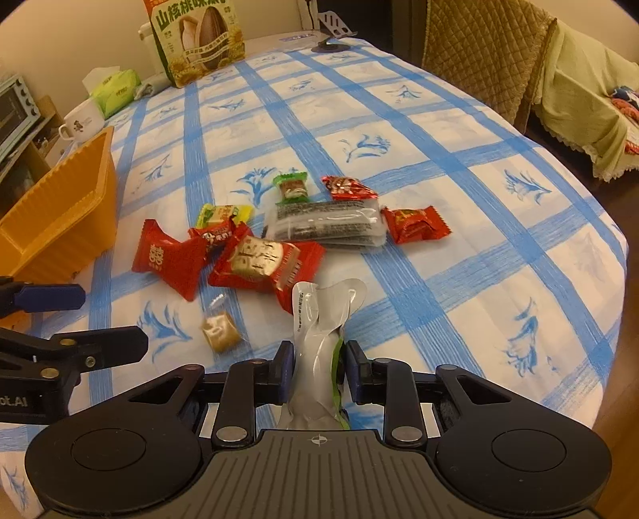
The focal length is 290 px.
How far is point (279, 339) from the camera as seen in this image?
186 millimetres

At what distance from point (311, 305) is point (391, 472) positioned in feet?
0.342

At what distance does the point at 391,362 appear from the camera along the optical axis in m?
0.094

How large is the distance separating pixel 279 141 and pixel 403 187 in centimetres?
15.3

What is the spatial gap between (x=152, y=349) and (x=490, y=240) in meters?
0.272

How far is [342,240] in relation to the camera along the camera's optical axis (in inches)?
8.08

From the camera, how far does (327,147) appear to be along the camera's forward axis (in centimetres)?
29.3

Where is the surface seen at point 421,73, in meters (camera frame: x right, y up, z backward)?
(0.176, 0.347, -0.402)

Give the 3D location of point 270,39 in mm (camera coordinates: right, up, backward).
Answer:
(-141, 692, -663)

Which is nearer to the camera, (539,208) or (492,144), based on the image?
(539,208)

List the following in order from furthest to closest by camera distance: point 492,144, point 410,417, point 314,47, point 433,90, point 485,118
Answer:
point 314,47
point 433,90
point 485,118
point 492,144
point 410,417

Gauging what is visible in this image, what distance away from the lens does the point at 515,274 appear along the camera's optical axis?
7.46 inches

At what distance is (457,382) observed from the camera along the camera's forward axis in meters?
0.076

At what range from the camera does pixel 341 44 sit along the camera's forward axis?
21.57 inches

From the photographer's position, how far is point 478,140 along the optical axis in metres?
0.283

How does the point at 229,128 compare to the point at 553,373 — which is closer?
the point at 553,373

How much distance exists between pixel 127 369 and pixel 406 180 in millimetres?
281

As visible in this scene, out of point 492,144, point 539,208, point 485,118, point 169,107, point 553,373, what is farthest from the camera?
point 169,107

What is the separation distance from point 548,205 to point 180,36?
0.697 metres

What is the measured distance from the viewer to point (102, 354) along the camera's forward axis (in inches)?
4.33

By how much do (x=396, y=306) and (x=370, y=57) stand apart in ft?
1.737

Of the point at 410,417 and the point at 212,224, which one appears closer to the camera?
the point at 410,417

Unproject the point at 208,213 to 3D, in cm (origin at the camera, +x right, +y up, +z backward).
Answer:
(-9.6, 5.4, -24.5)
